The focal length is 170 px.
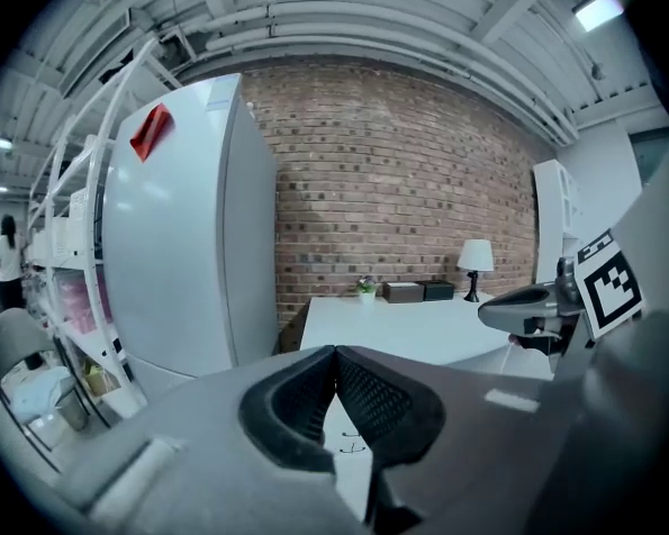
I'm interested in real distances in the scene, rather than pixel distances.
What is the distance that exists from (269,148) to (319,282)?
74.5 centimetres

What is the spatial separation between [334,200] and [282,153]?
430mm

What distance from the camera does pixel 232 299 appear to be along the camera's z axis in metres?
0.418

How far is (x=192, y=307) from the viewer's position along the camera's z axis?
0.343 m

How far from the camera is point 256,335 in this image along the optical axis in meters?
0.596

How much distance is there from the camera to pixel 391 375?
69mm

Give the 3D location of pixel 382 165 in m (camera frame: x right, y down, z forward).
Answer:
(0.293, -0.617, 0.913)

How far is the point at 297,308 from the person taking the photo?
3.265 ft

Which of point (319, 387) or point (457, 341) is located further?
point (457, 341)

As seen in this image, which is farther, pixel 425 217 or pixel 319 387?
pixel 425 217

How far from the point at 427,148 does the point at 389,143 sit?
279 mm

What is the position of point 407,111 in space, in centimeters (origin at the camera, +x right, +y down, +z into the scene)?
(50.4, -107.3, 86.2)

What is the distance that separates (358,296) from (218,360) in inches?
30.97

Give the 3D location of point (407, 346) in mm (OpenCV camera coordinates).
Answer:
(237, 259, 500)

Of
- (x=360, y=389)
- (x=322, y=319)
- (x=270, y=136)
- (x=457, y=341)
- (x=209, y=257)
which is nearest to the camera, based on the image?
(x=360, y=389)

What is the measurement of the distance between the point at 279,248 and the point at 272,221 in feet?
0.578

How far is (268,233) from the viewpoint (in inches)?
29.89

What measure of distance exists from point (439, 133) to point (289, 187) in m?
1.112

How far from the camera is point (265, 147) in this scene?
611 mm

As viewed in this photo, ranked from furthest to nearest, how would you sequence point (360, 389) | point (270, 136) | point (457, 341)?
point (270, 136) > point (457, 341) > point (360, 389)

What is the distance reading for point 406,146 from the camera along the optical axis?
2.957 feet

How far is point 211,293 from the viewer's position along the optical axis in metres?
0.344

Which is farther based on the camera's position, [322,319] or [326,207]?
[326,207]
